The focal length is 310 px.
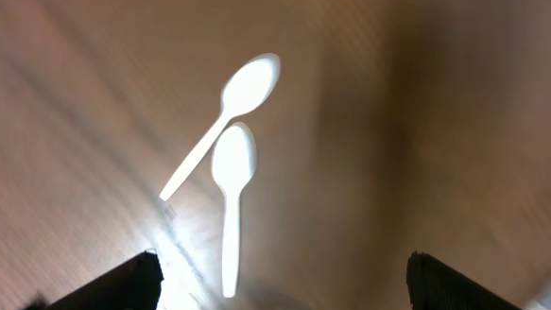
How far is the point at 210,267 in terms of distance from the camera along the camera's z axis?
309 mm

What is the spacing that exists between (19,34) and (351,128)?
34.1 cm

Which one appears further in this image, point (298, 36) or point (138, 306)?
point (298, 36)

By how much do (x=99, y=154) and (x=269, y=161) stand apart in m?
0.169

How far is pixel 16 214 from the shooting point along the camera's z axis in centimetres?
30.5

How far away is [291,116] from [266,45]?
0.249 ft

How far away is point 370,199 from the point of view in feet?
1.025

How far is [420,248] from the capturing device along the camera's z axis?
31.3cm

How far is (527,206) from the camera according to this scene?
0.316 m

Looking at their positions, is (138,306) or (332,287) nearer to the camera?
(138,306)

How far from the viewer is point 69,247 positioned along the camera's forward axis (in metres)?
0.306

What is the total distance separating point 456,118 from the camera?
12.40 inches

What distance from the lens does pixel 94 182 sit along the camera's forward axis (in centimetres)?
30.7

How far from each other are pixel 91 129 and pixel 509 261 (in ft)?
1.488

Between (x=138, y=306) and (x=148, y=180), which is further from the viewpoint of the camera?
(x=148, y=180)

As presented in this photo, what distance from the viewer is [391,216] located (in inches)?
12.31

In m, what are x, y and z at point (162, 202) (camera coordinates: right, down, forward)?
(-0.113, 0.048, 0.308)

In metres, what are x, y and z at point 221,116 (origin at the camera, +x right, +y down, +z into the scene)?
(-0.054, -0.038, 0.310)

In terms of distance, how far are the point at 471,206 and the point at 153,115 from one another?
1.114ft

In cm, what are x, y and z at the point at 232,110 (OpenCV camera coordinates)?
(-4.3, -4.5, 31.0)

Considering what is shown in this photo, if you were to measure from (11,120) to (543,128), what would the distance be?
54.5 cm
